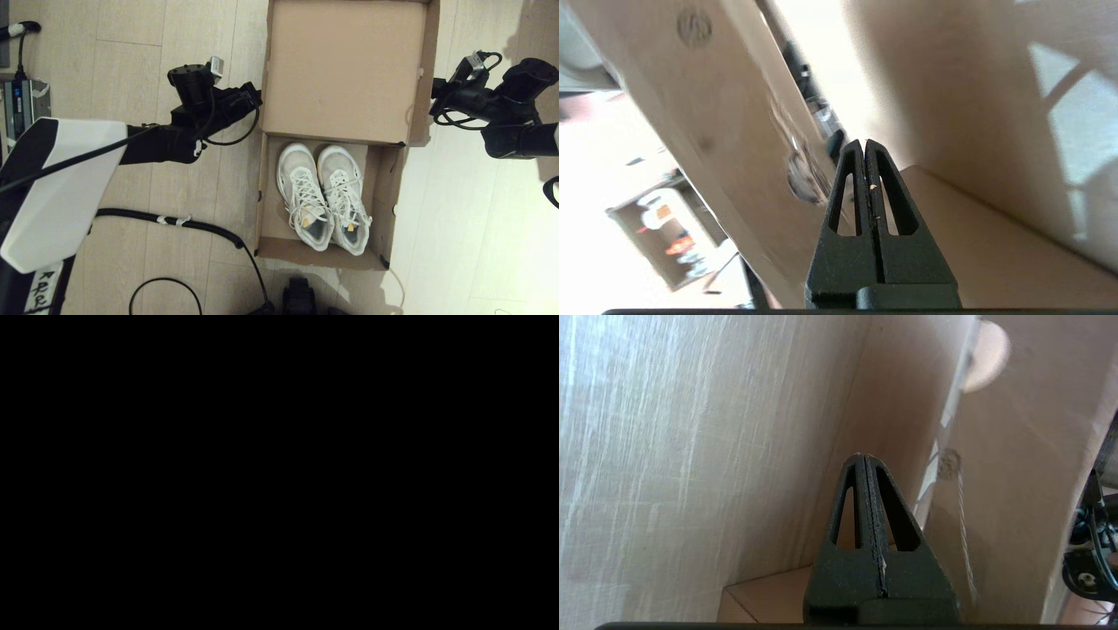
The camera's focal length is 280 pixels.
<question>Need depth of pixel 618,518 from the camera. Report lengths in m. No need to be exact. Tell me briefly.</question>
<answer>0.14 m or so.</answer>
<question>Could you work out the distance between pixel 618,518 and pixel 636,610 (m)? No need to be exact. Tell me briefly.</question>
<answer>That's roughly 0.05 m.</answer>
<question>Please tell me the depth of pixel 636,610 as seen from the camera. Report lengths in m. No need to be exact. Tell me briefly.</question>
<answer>Its depth is about 0.15 m.</answer>
